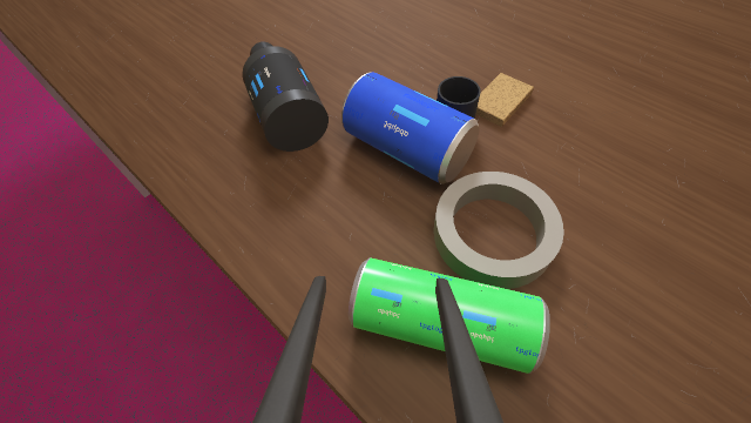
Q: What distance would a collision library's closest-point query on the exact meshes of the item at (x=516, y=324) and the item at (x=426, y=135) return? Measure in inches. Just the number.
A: 4
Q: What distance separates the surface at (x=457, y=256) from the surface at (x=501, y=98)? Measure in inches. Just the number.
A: 8
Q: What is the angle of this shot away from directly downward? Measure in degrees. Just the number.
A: 33
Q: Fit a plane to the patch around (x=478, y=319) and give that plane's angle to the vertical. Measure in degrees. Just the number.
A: 72
